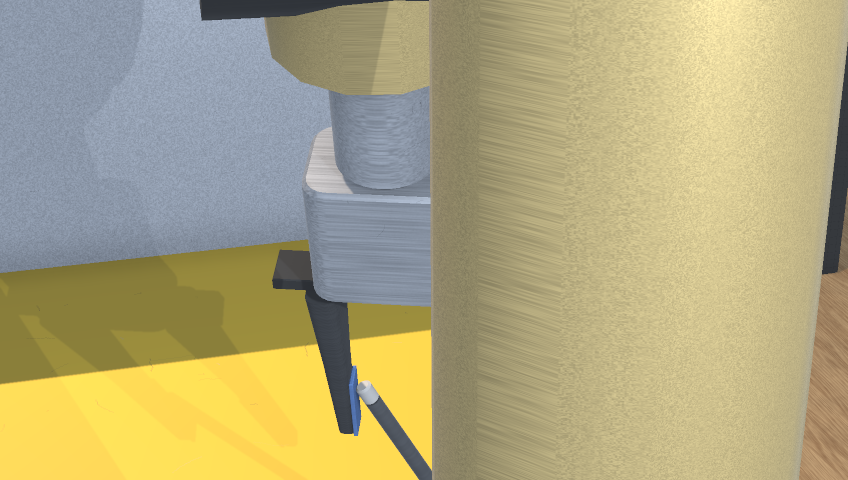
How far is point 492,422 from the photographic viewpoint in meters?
0.285

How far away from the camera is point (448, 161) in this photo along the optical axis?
0.909 feet

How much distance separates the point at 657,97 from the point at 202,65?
0.956 m

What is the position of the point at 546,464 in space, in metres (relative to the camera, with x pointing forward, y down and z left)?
(0.281, 0.043, -0.024)

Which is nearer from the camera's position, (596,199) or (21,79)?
(596,199)

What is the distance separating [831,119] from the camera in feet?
0.892

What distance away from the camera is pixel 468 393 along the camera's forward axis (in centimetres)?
28.9

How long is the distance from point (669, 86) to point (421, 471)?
1.508ft

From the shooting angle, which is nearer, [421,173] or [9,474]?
[421,173]

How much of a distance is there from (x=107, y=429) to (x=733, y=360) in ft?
2.485

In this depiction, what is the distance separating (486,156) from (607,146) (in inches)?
0.95

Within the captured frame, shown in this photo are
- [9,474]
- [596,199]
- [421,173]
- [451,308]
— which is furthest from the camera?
[9,474]

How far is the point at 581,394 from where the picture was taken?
0.893 ft

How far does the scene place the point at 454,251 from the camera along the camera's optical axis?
0.926 feet

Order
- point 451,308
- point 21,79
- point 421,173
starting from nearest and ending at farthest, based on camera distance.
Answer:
point 451,308, point 421,173, point 21,79

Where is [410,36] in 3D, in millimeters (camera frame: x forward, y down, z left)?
(472, -66, 4)

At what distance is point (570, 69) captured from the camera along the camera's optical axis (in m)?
0.248

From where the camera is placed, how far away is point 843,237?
318.7 centimetres

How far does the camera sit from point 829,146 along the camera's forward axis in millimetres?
275

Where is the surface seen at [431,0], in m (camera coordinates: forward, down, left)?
(0.274, -0.045, -0.001)

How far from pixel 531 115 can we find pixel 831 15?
0.183 ft

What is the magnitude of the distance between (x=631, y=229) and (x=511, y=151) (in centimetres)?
2.6
